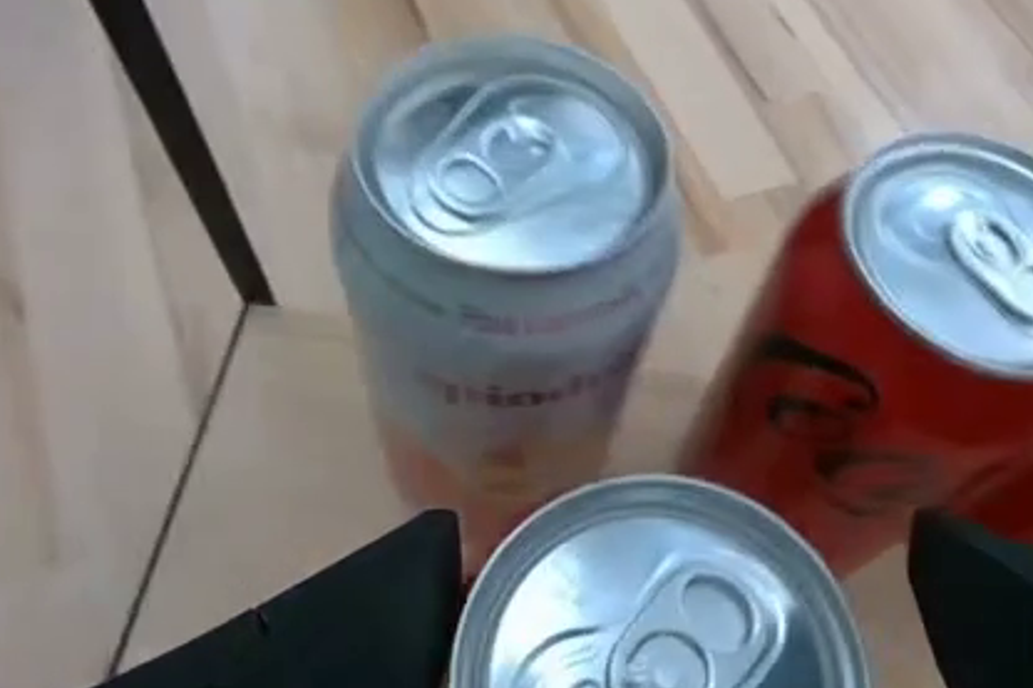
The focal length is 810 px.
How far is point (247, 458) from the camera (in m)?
0.23
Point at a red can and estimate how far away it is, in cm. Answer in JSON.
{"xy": [659, 666], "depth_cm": 10.2}
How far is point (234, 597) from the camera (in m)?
0.21
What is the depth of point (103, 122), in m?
0.33
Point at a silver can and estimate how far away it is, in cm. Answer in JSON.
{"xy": [502, 247], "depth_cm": 12.9}
